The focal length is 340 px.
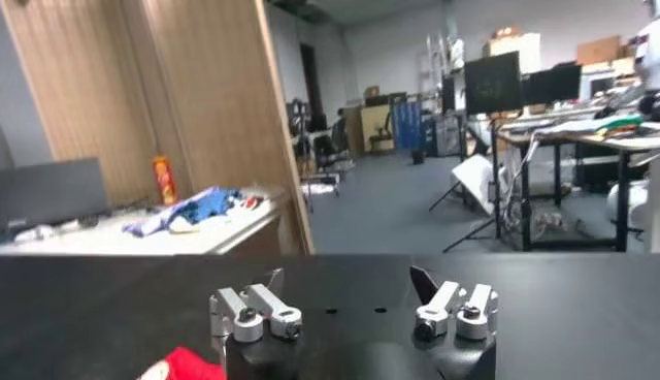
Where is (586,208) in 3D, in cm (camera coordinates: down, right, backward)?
(9.8, 204.8, -271.5)

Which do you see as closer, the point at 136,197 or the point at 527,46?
the point at 136,197

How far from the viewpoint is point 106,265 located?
2.674 ft

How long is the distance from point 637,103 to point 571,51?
170.77 inches

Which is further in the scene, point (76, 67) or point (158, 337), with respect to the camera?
point (76, 67)

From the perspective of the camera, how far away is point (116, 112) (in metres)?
1.679

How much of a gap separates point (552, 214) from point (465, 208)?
79.6cm

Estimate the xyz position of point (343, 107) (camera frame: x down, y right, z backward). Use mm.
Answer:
(-1913, 246, -7412)

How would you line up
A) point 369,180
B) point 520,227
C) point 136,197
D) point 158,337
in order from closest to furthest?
1. point 158,337
2. point 136,197
3. point 520,227
4. point 369,180

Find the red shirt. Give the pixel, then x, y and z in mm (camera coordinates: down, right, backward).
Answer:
(187, 363), at (187, -162, -375)

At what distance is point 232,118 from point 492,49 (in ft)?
19.081

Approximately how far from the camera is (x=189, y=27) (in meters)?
1.415

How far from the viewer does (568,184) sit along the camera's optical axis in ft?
10.470

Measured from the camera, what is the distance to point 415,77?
6.878 metres

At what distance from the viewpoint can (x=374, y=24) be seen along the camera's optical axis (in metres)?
6.925

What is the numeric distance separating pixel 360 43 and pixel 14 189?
22.683ft

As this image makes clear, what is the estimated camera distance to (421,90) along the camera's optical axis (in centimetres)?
688.6

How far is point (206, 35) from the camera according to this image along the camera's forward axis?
142.0 cm
